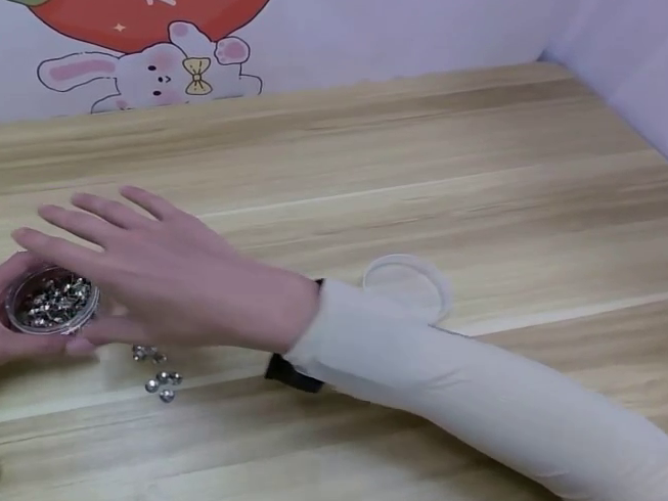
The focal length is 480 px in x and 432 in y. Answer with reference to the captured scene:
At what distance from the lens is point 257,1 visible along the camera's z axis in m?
0.447

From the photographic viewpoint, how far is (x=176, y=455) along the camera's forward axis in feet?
1.069

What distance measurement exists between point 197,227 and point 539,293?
11.91 inches

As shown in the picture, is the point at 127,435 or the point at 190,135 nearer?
the point at 127,435

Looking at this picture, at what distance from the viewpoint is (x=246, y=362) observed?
0.372 meters

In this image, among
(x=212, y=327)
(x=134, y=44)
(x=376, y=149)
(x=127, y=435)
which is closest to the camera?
(x=212, y=327)

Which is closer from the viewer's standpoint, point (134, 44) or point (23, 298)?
point (23, 298)

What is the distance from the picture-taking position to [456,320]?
419 millimetres

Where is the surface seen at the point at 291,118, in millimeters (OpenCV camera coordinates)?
(-47, -167, 538)

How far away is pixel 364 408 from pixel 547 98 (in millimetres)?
462

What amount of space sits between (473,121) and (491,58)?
0.137 metres

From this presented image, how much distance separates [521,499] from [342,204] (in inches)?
10.65

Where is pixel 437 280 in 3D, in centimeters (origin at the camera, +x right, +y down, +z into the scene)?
(8.5, 2.7, 44.2)

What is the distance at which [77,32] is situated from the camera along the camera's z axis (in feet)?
1.366

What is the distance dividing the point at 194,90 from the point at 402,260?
312 mm

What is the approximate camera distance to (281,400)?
0.361 m

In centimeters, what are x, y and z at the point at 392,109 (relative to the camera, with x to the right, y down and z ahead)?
(6.7, -18.1, 56.6)

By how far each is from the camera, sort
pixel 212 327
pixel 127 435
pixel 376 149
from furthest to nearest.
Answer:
pixel 376 149
pixel 127 435
pixel 212 327

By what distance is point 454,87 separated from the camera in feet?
1.977

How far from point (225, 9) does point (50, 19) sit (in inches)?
6.70

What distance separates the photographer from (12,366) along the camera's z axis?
33.0cm

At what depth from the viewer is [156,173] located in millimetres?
458

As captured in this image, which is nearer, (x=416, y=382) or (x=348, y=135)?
(x=416, y=382)
